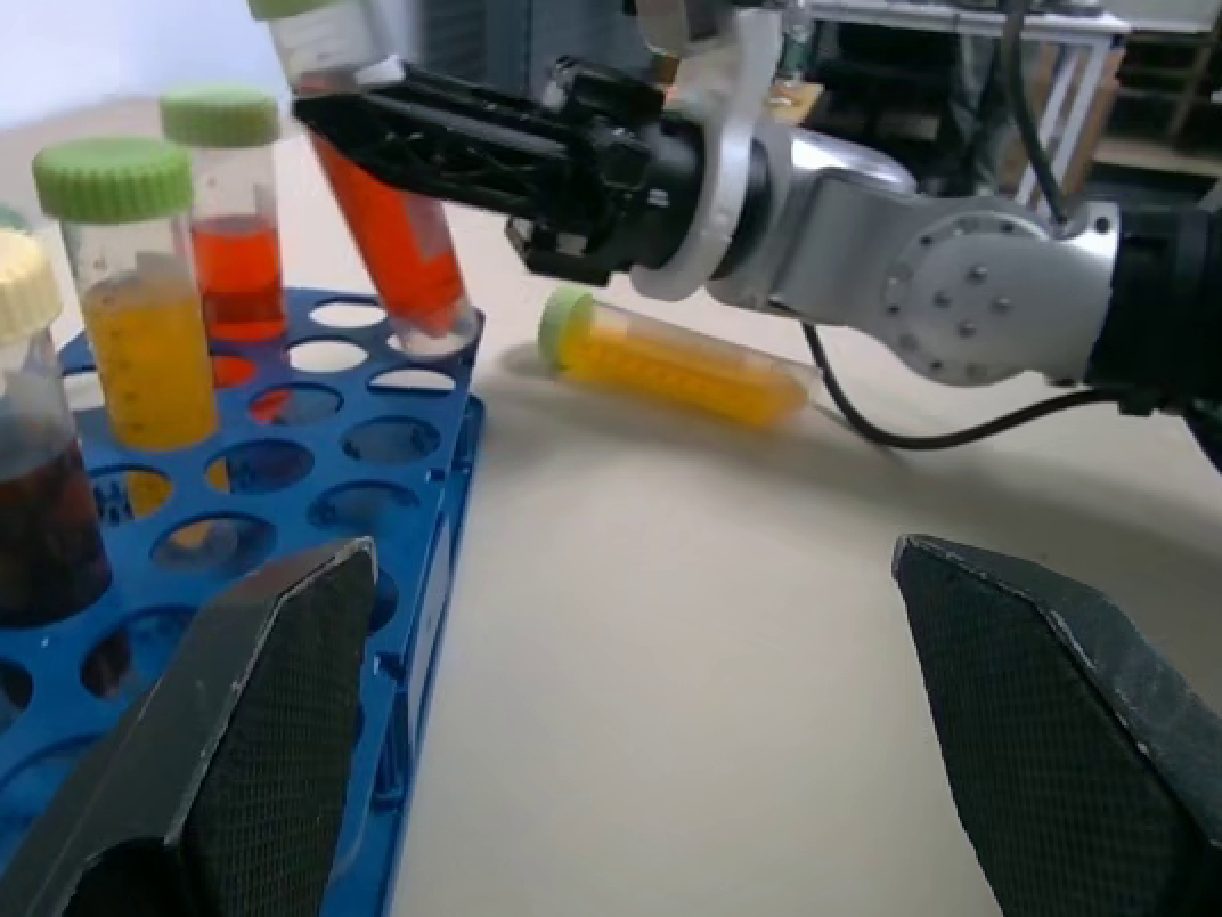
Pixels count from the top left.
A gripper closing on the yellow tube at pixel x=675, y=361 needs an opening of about 3.2cm.
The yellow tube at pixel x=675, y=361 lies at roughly 37.1cm from the camera.
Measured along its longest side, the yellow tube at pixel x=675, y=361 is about 11.2cm.
